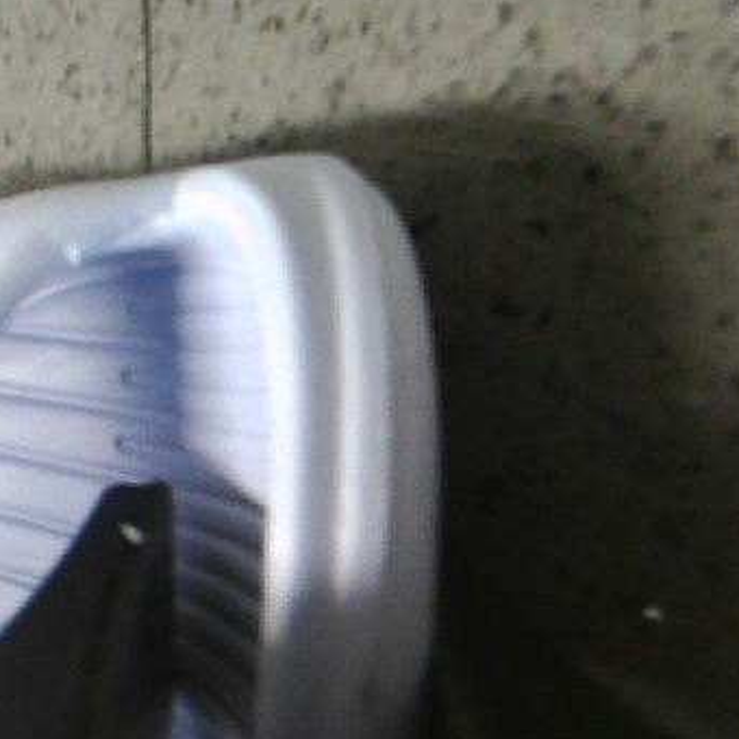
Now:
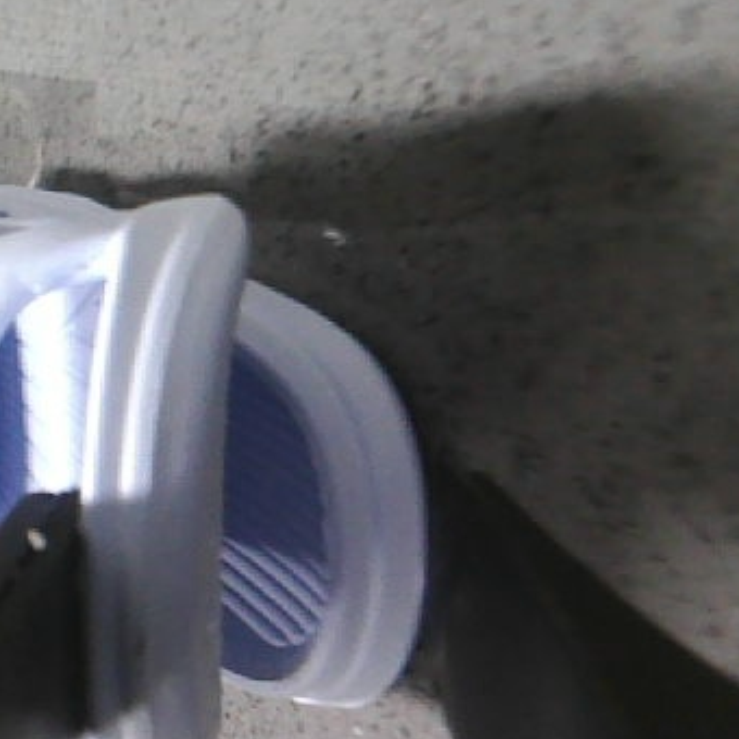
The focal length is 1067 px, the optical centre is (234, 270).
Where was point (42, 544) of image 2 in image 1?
on the gripper
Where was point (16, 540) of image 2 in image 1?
on the gripper
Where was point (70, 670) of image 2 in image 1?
on the gripper
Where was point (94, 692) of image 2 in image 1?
on the gripper
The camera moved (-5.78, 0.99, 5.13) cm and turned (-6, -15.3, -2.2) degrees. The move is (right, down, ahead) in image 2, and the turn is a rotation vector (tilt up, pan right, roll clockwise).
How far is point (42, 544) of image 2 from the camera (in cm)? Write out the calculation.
Match in image 1: it moves with the camera, so can't triangulate
Depth ≈ 9.8 cm
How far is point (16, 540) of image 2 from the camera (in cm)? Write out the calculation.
Match in image 1: it moves with the camera, so can't triangulate
Depth ≈ 9.9 cm
